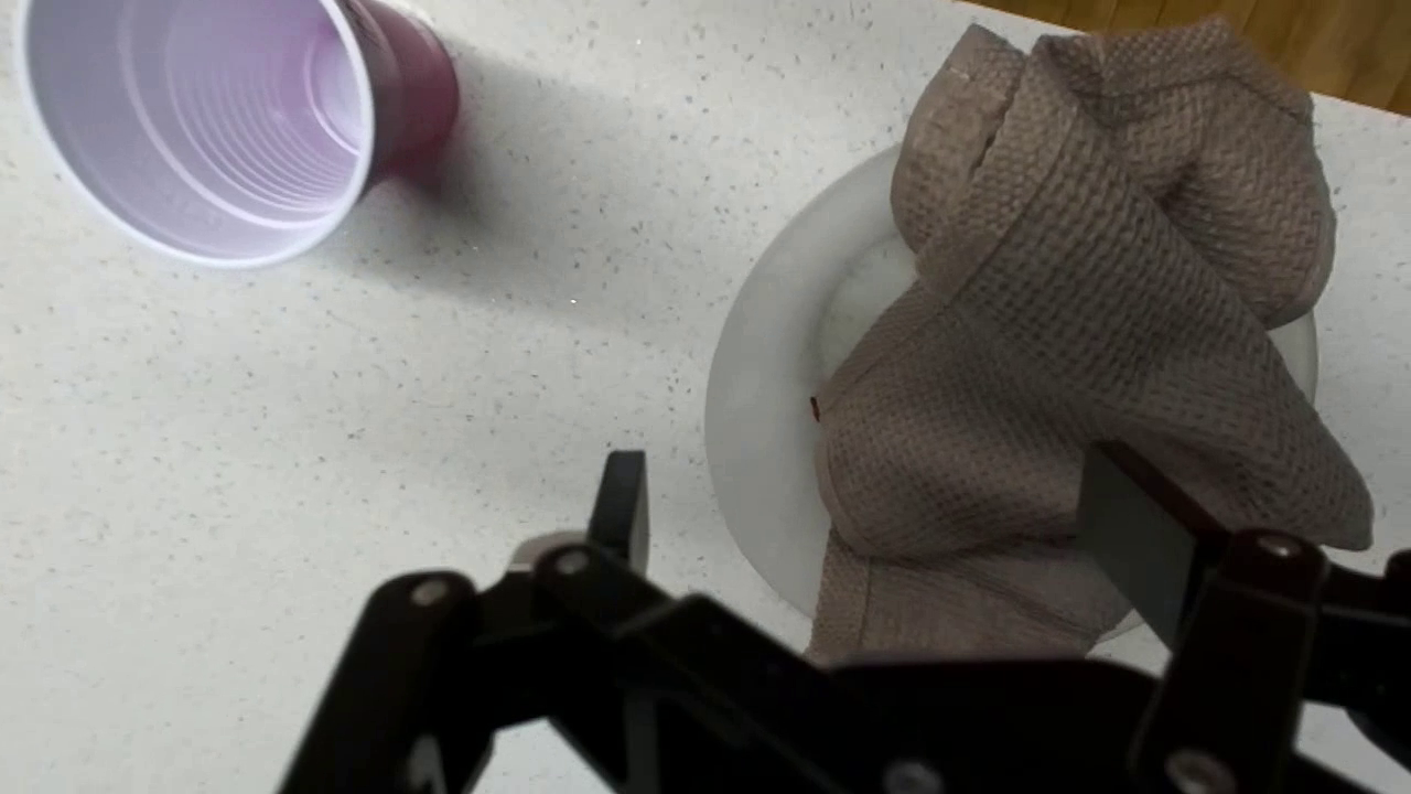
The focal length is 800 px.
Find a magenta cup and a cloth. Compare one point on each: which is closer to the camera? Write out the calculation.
Magenta cup: at (233, 111), depth ~ 27.2 cm
Cloth: at (1115, 213), depth ~ 20.9 cm
Compare the depths: 20.9 < 27.2
Closer: cloth
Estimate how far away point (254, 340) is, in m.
0.360
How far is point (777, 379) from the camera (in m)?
0.325
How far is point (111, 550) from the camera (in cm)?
40.3
